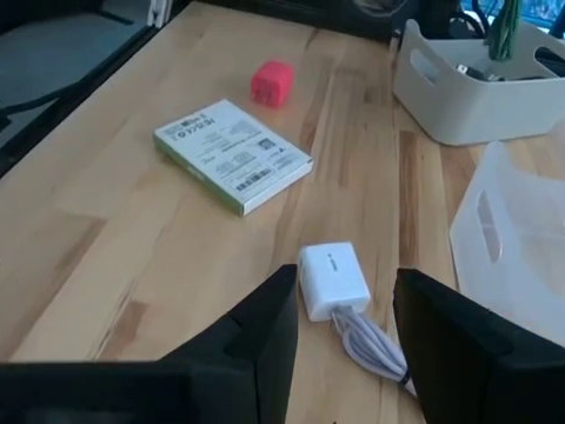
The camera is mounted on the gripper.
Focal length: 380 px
approach-axis distance from the fingertips to the pink cube at (272, 84):
321 mm
the pink cube at (272, 84) offset from gripper (L/R):
55 mm left
forward fingertip travel left to the white charger block at (332, 278):
122 mm
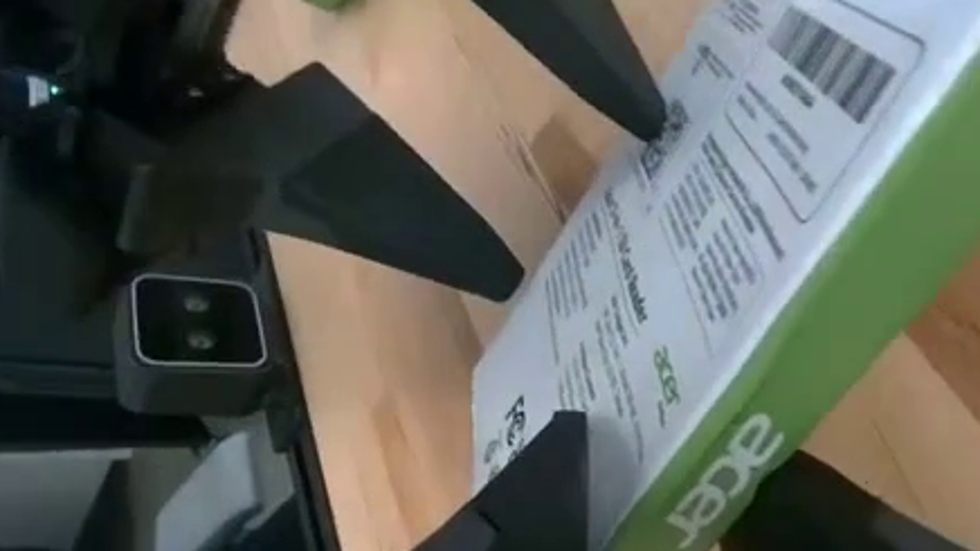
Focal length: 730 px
the box at (895, 75) offset from gripper (L/R):
19 mm right
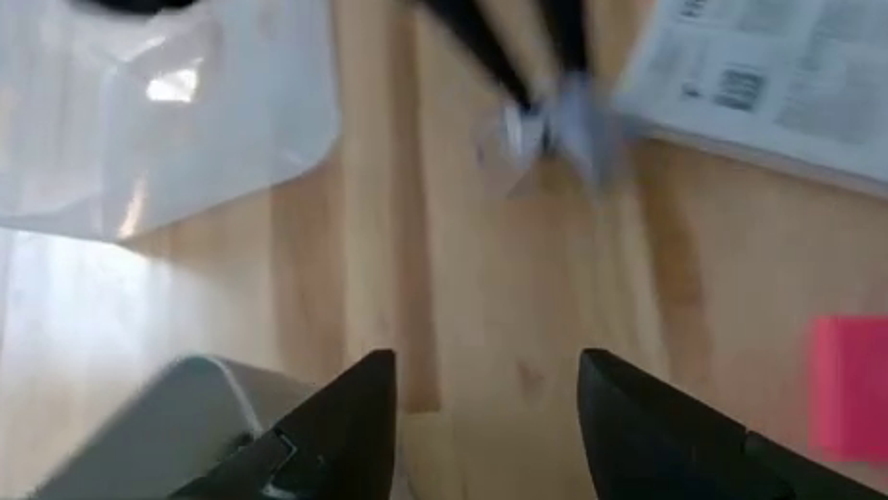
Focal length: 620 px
the pink cube at (885, 375) offset from gripper (L/R):
105 mm right
